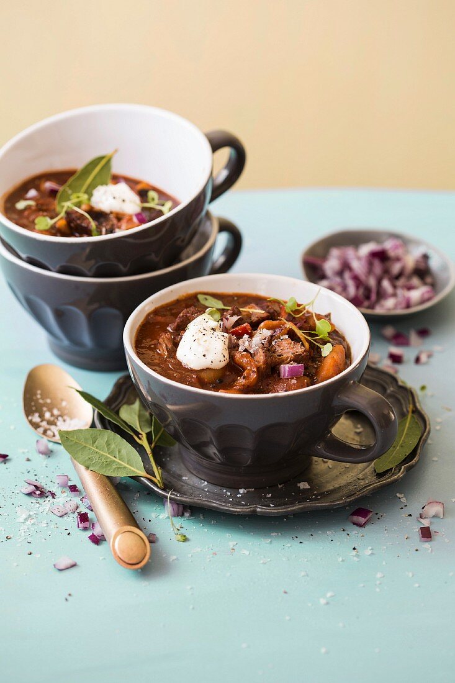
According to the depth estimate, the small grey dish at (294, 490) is 58.4 centimetres from the camera.
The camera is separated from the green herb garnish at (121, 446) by 58.3 centimetres.
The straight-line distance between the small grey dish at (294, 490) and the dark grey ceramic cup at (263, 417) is 5.8 centimetres.
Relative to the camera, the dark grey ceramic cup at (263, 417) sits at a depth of 54.5 centimetres.
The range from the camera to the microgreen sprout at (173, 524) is 56.8 centimetres.
